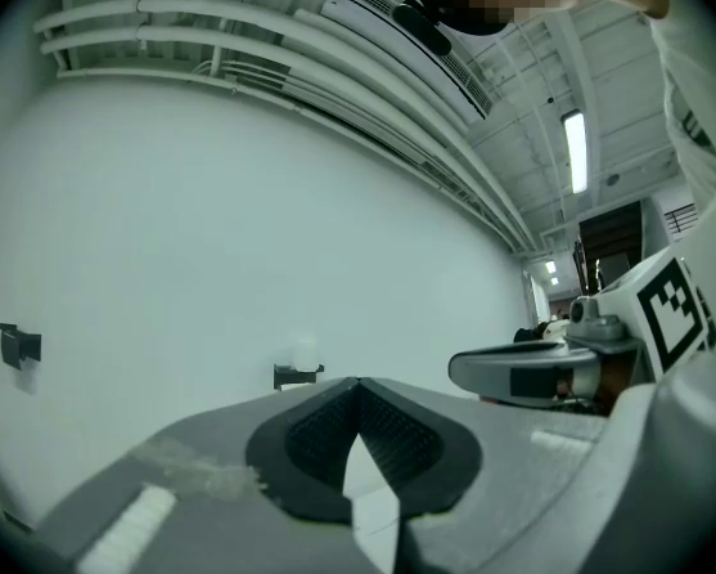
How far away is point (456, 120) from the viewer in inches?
41.41

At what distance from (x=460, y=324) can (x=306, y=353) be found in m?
1.268

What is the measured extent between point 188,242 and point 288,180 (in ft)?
1.825

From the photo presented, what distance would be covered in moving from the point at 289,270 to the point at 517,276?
12.278 ft

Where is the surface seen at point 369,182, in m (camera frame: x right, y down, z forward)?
(0.082, -0.703, 1.196)

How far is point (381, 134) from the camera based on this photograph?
1166 mm

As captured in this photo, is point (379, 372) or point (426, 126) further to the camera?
point (426, 126)

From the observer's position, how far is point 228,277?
2.122ft

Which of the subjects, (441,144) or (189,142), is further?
(441,144)

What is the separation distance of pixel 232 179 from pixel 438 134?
143.1cm

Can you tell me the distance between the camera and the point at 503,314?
6.831 ft

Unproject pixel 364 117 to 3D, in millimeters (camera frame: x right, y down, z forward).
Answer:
(53, -1130, 1039)

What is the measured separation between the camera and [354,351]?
0.887m

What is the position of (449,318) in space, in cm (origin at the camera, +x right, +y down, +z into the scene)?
(67.6, 23.7, 136.5)

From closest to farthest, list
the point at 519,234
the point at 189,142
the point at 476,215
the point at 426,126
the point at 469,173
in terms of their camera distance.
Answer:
the point at 189,142 < the point at 426,126 < the point at 469,173 < the point at 476,215 < the point at 519,234

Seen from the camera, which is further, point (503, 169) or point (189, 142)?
point (503, 169)

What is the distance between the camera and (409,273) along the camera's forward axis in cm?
121.1

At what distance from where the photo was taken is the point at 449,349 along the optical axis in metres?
1.305

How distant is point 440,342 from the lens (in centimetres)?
125.1

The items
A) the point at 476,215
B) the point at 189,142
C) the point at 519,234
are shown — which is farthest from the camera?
the point at 519,234

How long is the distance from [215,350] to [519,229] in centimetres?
339.8

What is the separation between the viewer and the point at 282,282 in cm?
76.4

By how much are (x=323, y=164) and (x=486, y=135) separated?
5.176ft
